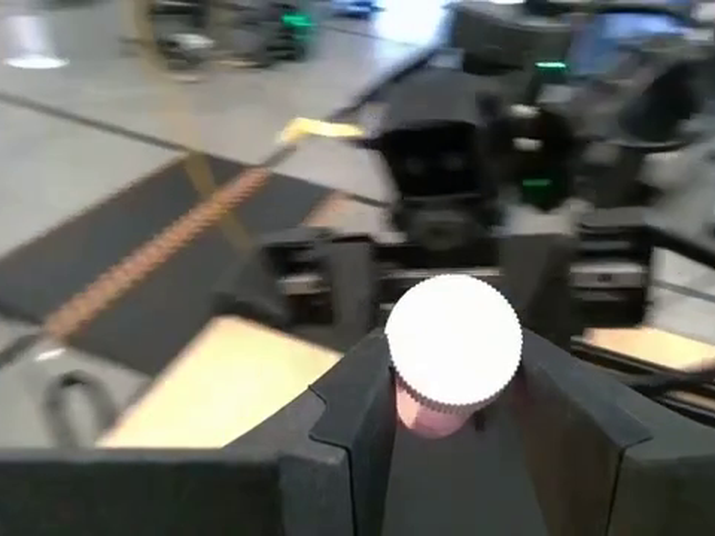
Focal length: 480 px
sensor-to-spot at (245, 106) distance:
3.53 m.
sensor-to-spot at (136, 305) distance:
1.88 m.
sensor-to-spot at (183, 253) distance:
2.16 m.
